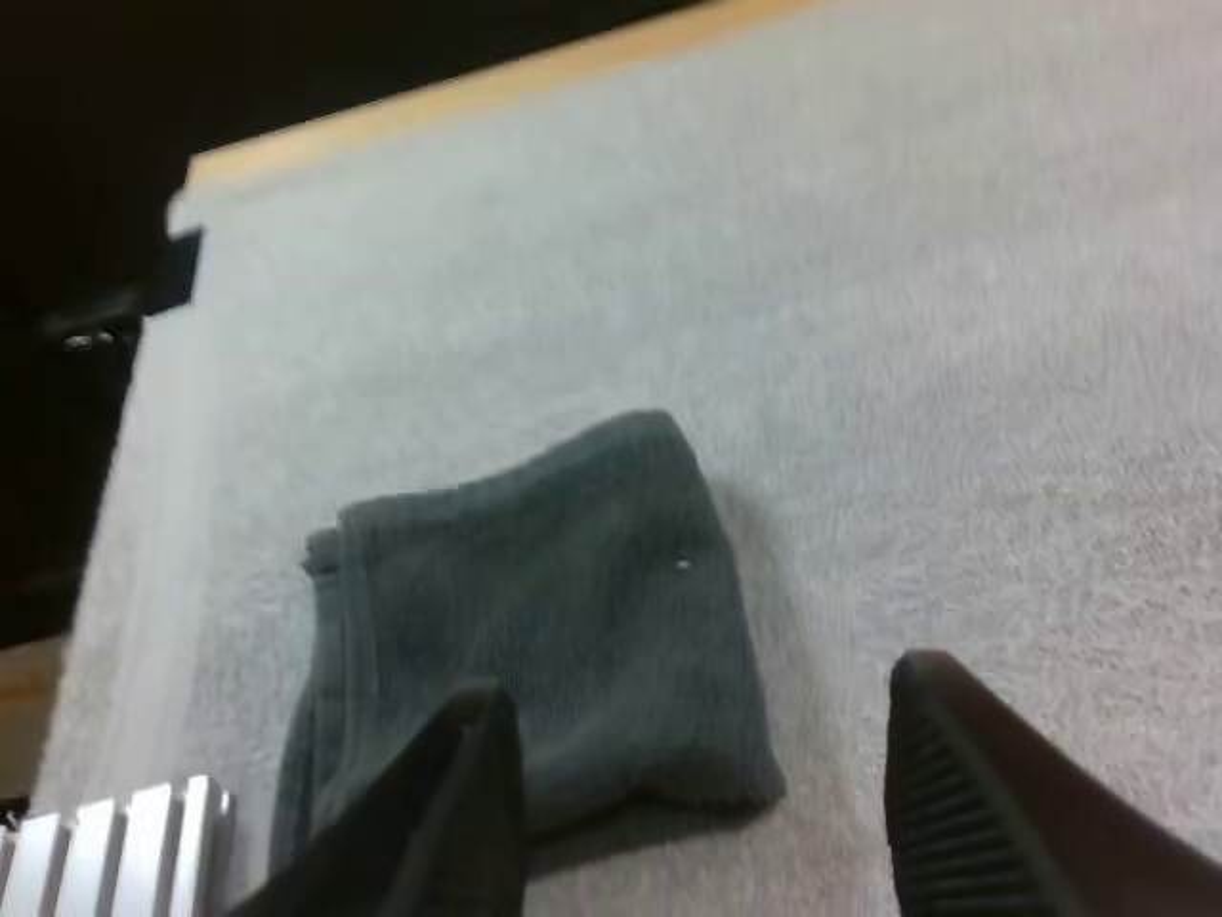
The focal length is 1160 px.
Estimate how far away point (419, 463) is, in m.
0.51
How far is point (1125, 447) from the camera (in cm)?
37.3
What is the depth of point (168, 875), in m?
0.39
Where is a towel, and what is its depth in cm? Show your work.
Location: (569, 577)
Edge pixels: (300, 704), (739, 604)
Apparent size = √((739 - 300)² + (704 - 604)²) = 450 px
Real size ≈ 16.0 cm
Distance from the camera = focal length · real size / apparent size = 1160 · 16.0 / 450 = 41.2 cm
